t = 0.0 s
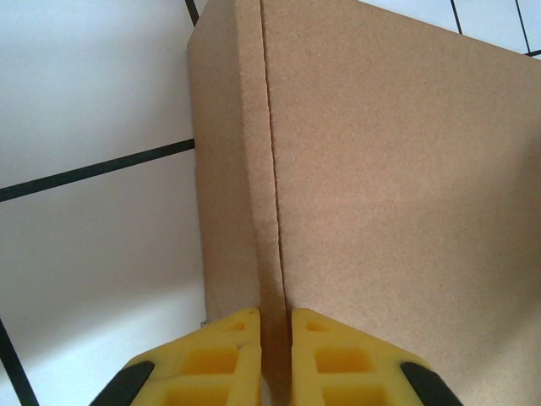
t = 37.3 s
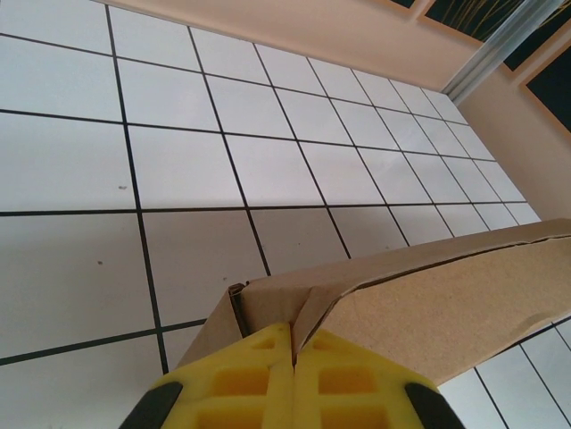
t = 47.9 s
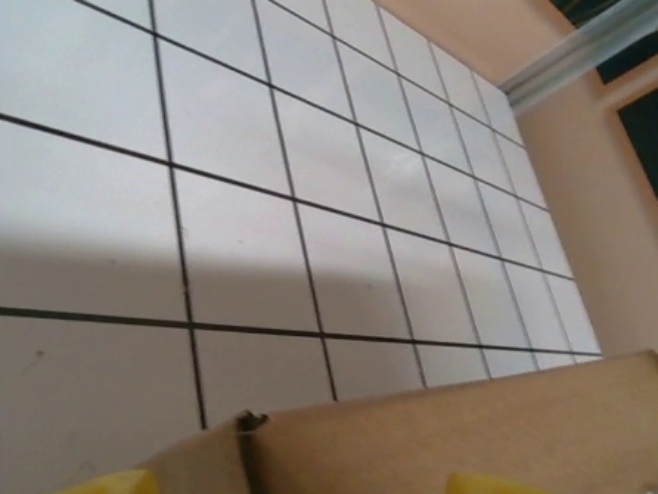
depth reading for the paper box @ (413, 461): 0.12 m
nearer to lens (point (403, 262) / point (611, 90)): point (403, 262)
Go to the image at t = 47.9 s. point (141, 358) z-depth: 0.27 m
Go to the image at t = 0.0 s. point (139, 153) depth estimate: 0.12 m
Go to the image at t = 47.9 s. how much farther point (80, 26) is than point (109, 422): 0.09 m
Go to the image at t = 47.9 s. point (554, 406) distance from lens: 0.18 m
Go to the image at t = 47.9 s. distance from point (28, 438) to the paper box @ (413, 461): 0.17 m
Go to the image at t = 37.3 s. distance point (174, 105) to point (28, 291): 0.23 m
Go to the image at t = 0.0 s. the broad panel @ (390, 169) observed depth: 0.12 m
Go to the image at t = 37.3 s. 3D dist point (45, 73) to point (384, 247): 0.38 m
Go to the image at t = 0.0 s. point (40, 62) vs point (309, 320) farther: point (40, 62)
